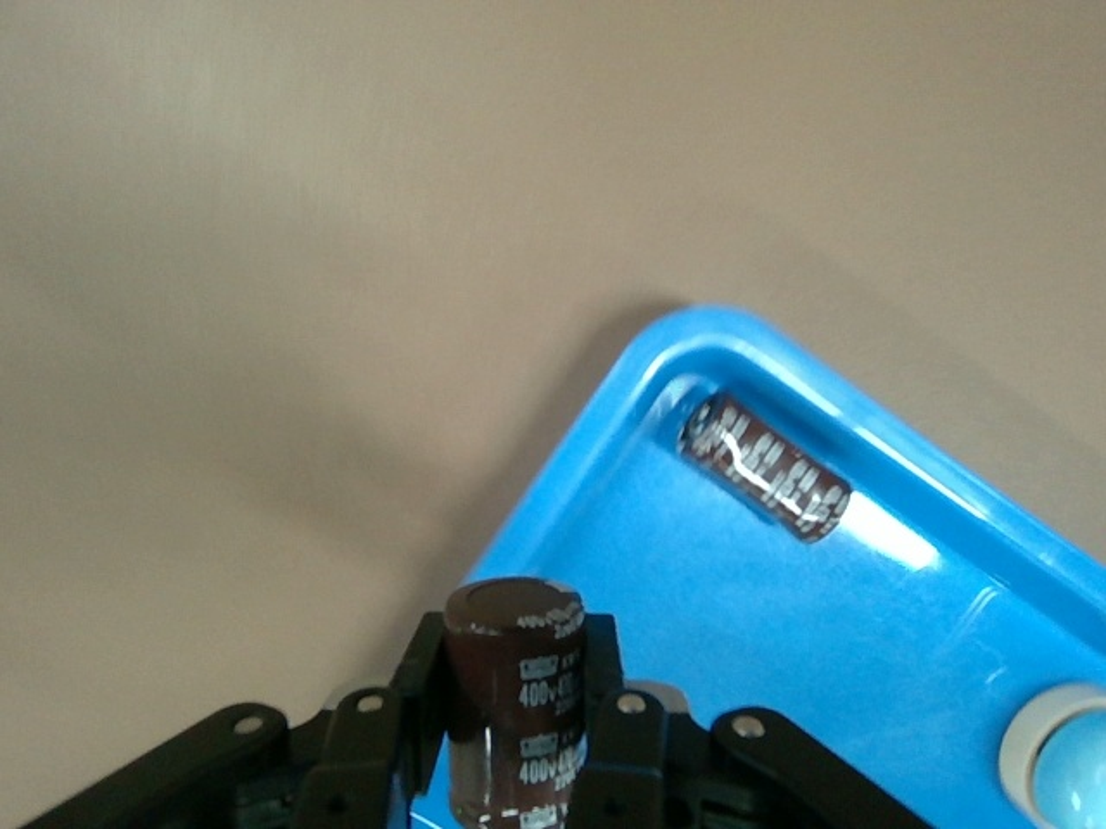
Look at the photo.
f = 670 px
the small dark cylindrical electrolytic capacitor at 723,436 how wide
(in millimetres) Answer in JSON. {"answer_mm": 23}
how long is the thing, the small dark cylindrical electrolytic capacitor at 723,436
(in millimetres) Answer in JSON. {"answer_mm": 65}
The small dark cylindrical electrolytic capacitor at 723,436 and the blue tray at 901,634: which is further from the camera? Answer in JSON. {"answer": "blue tray"}
